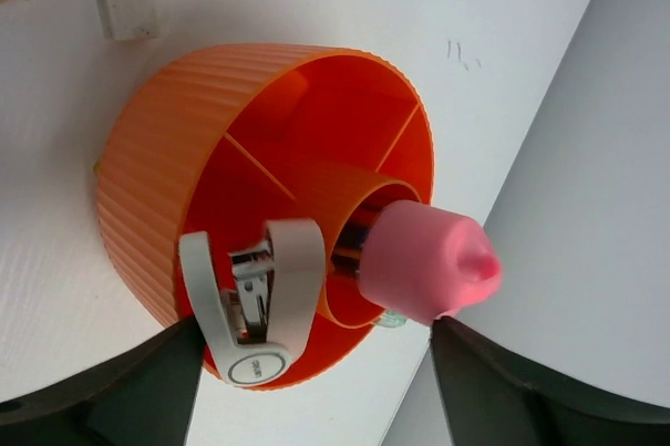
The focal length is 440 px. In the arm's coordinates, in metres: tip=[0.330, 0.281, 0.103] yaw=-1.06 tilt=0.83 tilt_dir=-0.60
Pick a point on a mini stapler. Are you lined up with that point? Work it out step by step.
Mini stapler: at (254, 307)
Spot straight below the gripper: (150, 218)
Error right in the image ≈ -0.020 m (as if seen from straight overhead; perspective puts the point's pixel right of the landing spot)
Error up in the image ≈ 0.015 m (as if seen from straight overhead; perspective puts the point's pixel below the landing spot)
Image right, in the arm's axes = (cos(yaw), sin(yaw)) = (cos(-1.06), sin(-1.06)) = (0.489, -0.872)
Image up, in the arm's axes = (-sin(yaw), cos(yaw)) = (0.872, 0.489)
Move = error right × image right + error up × image up = -0.020 × (0.489, -0.872) + 0.015 × (0.872, 0.489) = (0.003, 0.025) m
Goal = tip + move = (0.330, 0.281) + (0.003, 0.025) = (0.333, 0.306) m
Distance to move = √(0.003² + 0.025²) = 0.025 m
Lined up (within 0.02 m)? 0.025 ≥ 0.02, so no
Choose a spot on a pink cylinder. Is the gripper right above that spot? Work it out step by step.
Pink cylinder: at (426, 262)
Spot straight below the gripper: (150, 218)
Error right in the image ≈ 0.030 m
Error up in the image ≈ 0.021 m (as if seen from straight overhead; perspective puts the point's pixel below the landing spot)
Image right, in the arm's axes = (cos(yaw), sin(yaw)) = (cos(-1.06), sin(-1.06)) = (0.489, -0.872)
Image up, in the arm's axes = (-sin(yaw), cos(yaw)) = (0.872, 0.489)
Move = error right × image right + error up × image up = 0.030 × (0.489, -0.872) + 0.021 × (0.872, 0.489) = (0.033, -0.016) m
Goal = tip + move = (0.330, 0.281) + (0.033, -0.016) = (0.363, 0.265) m
Distance to move = √(0.033² + (-0.016)²) = 0.037 m
Lined up (within 0.02 m)? 0.037 ≥ 0.02, so no
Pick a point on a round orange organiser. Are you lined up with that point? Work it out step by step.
Round orange organiser: at (161, 156)
Spot straight below the gripper: (150, 218)
Error right in the image ≈ -0.019 m (as if seen from straight overhead; perspective puts the point's pixel right of the landing spot)
Error up in the image ≈ 0.051 m
Image right, in the arm's axes = (cos(yaw), sin(yaw)) = (cos(-1.06), sin(-1.06)) = (0.489, -0.872)
Image up, in the arm's axes = (-sin(yaw), cos(yaw)) = (0.872, 0.489)
Move = error right × image right + error up × image up = -0.019 × (0.489, -0.872) + 0.051 × (0.872, 0.489) = (0.035, 0.042) m
Goal = tip + move = (0.330, 0.281) + (0.035, 0.042) = (0.365, 0.323) m
Distance to move = √(0.035² + 0.042²) = 0.055 m
Lined up (within 0.02 m)? 0.055 ≥ 0.02, so no
